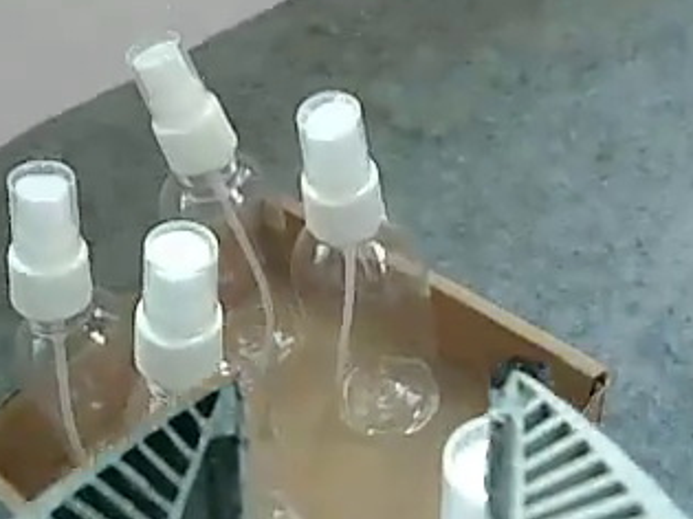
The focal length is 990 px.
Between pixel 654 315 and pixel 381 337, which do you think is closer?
pixel 381 337

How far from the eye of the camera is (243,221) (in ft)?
1.086

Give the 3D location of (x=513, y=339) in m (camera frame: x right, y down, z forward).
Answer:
(0.055, 0.027, 0.335)

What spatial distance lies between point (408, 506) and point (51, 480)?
0.132 meters

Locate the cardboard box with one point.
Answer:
[548,370]

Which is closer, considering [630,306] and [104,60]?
[630,306]

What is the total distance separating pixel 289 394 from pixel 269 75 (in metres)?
0.200

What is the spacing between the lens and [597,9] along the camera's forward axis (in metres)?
0.508

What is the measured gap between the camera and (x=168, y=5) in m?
0.514

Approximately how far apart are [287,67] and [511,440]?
421mm

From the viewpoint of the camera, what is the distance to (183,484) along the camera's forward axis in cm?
11.1

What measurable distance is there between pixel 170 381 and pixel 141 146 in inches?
10.18

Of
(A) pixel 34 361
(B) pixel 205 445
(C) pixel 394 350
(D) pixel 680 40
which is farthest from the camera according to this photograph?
(D) pixel 680 40

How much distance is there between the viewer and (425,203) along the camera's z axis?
0.434 meters

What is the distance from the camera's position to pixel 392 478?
0.347 metres

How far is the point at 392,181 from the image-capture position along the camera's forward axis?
0.446 meters

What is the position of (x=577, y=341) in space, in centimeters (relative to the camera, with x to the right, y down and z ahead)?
(8.5, 3.1, 37.6)

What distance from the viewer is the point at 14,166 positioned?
19.28 inches
